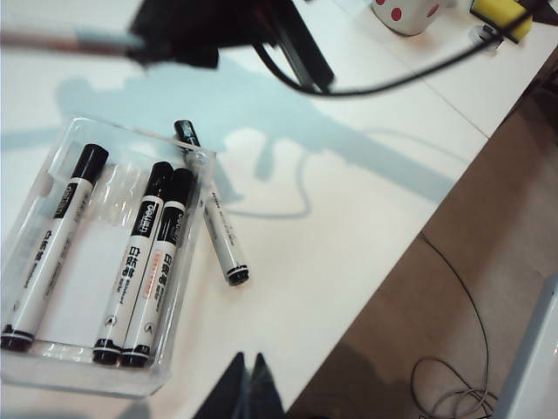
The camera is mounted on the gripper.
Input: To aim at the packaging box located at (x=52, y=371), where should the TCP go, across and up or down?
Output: 11.1 cm left, 9.1 cm down
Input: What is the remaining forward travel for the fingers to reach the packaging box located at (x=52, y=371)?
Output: 7.2 cm
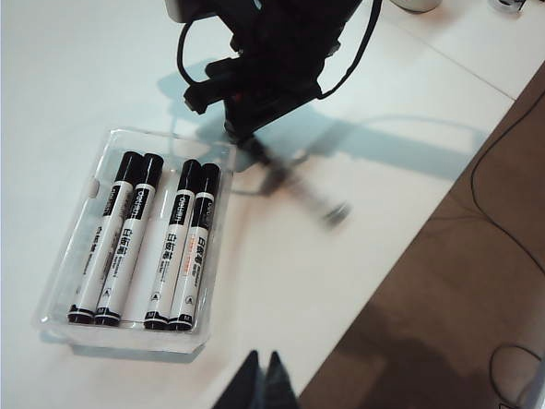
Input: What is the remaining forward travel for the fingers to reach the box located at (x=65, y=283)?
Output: 15.4 cm
